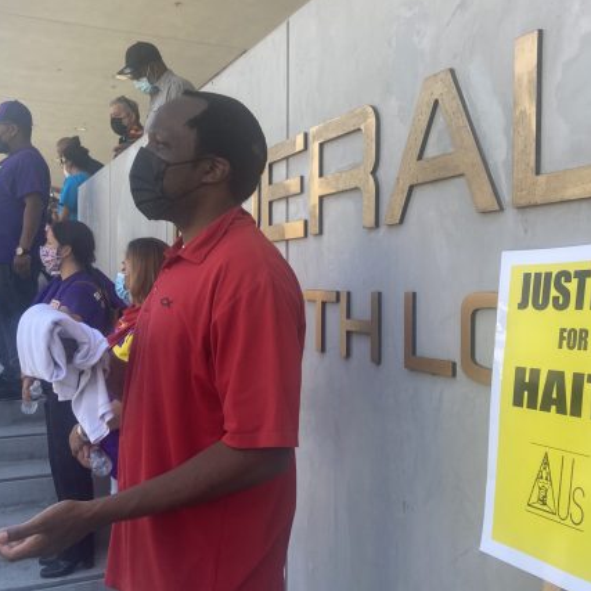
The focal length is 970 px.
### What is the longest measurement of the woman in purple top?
1.5 m

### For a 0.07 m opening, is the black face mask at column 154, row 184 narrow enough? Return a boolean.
False

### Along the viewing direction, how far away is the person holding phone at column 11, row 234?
4.9 m

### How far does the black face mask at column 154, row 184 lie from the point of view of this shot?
2.1 m

